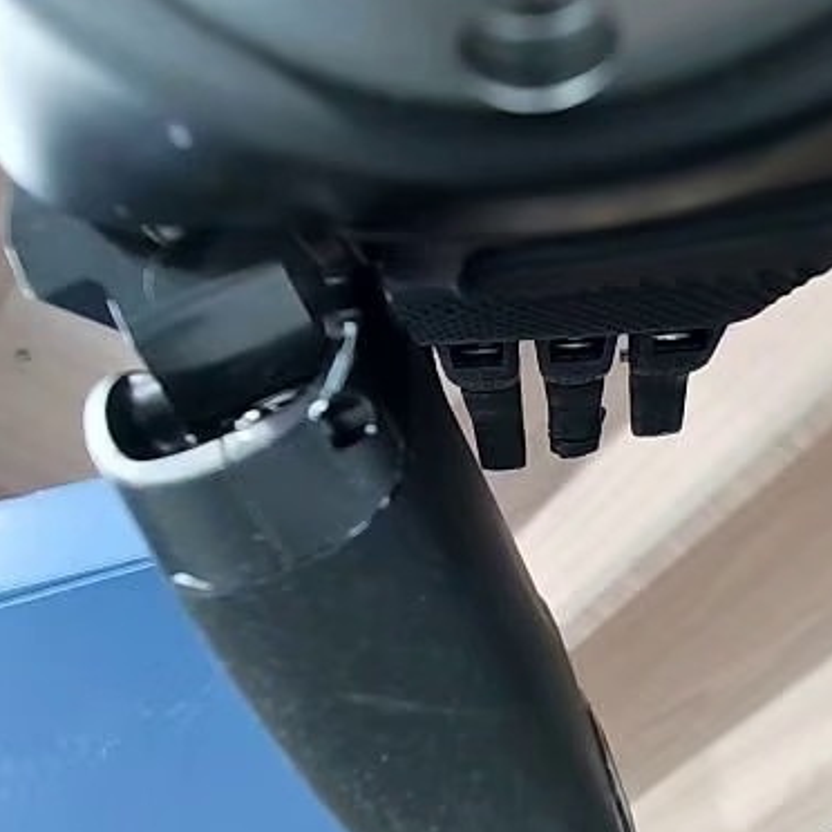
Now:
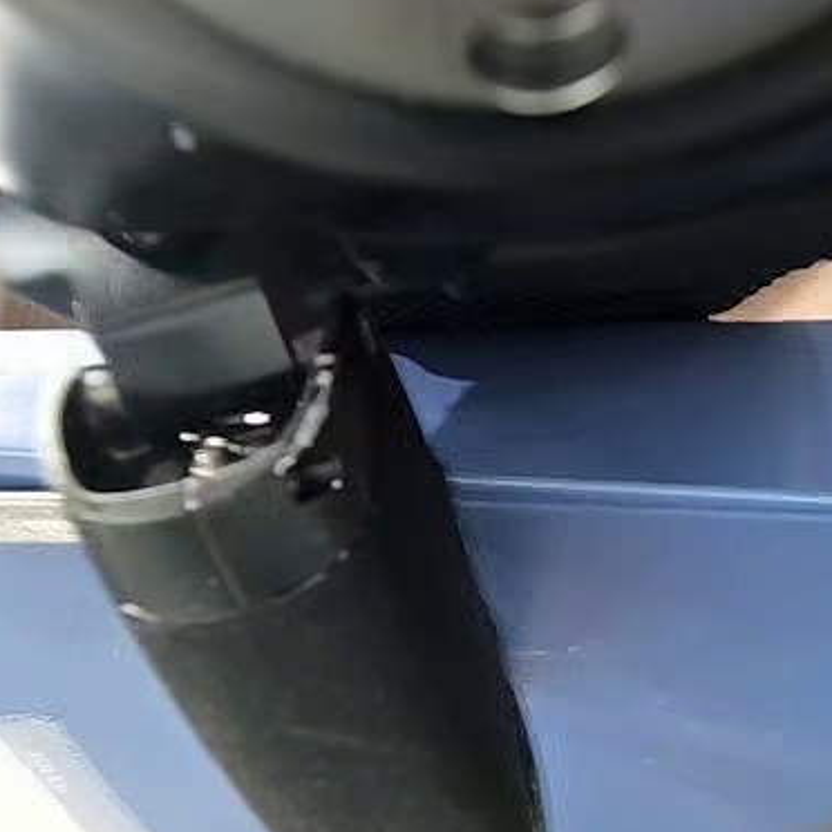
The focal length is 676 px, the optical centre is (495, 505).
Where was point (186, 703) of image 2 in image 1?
on the gripper
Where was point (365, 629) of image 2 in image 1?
on the gripper
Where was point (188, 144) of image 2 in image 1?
on the gripper
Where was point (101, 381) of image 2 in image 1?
on the gripper
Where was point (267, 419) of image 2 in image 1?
moved
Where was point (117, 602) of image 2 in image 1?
on the gripper
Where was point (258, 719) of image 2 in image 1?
on the gripper
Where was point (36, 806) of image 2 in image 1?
out of view
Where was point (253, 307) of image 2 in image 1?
moved
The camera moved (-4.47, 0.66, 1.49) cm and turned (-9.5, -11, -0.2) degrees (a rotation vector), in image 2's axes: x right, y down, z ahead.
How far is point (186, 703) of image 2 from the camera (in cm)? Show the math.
In image 1: it moves with the camera, so can't triangulate
Estimated depth ≈ 6.8 cm
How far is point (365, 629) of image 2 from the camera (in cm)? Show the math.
In image 1: it moves with the camera, so can't triangulate
Estimated depth ≈ 6.5 cm
